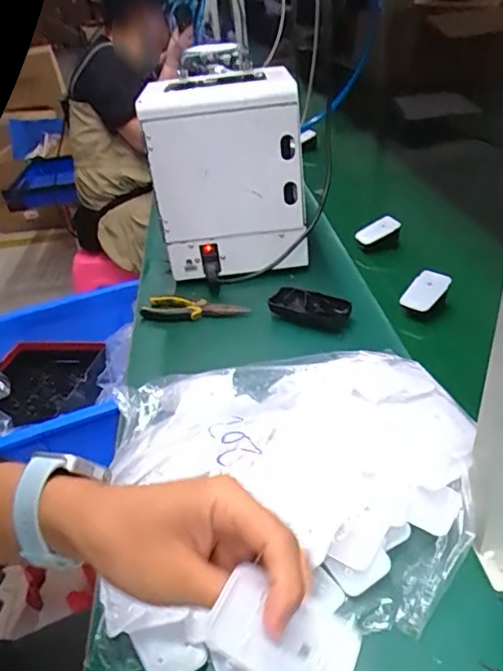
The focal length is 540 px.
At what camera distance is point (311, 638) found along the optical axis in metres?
0.257

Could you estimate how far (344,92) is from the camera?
2.134 metres

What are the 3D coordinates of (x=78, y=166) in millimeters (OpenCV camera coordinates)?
(-507, -497, 1582)

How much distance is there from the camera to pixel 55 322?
114.8 cm

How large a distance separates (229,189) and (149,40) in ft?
3.018

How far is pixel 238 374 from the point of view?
0.591 meters

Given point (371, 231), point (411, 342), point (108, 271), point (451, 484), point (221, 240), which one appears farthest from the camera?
point (108, 271)

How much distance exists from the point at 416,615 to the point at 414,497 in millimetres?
87

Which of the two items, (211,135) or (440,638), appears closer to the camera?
(440,638)

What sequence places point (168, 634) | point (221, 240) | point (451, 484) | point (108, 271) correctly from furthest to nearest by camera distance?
1. point (108, 271)
2. point (221, 240)
3. point (451, 484)
4. point (168, 634)

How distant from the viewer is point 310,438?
496mm

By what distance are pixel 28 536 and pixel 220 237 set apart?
1.902ft

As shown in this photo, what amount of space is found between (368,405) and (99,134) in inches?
51.40

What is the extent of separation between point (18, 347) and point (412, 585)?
0.891 meters

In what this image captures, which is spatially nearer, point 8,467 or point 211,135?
point 8,467

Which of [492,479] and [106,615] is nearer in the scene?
[106,615]

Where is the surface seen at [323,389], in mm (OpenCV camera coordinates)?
(72, 54, 537)

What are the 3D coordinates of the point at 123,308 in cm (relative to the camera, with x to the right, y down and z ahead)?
(-27.4, -5.7, 115.5)

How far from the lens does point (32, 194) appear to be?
2220 millimetres

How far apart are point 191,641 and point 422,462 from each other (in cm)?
22.6

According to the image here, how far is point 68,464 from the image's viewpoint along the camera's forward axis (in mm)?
331

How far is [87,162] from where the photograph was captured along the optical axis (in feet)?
5.070

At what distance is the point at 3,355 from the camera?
107.7cm
